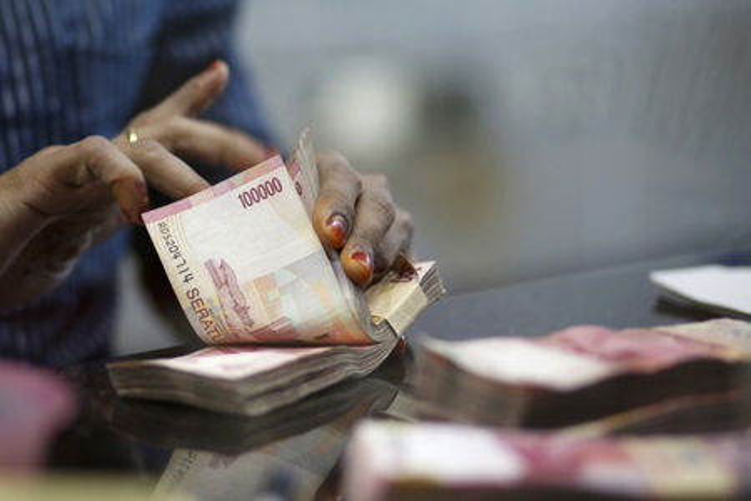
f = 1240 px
The z-distance from the camera to the indonesian rupiah note at (x=254, y=263) is 20.5 inches.
Of pixel (x=619, y=416) and the bundle of cash at (x=269, y=296), the one sitting further away is the bundle of cash at (x=269, y=296).
The z-distance from the camera to pixel (x=337, y=296) is 20.2 inches.
Out of pixel (x=60, y=161) and pixel (x=503, y=396), closest to the camera is pixel (x=503, y=396).
Between the bundle of cash at (x=269, y=296) and the indonesian rupiah note at (x=254, y=263), the distance is 0.6 inches.
The distance separating pixel (x=619, y=416) and pixel (x=337, y=296) is roughly 5.7 inches.
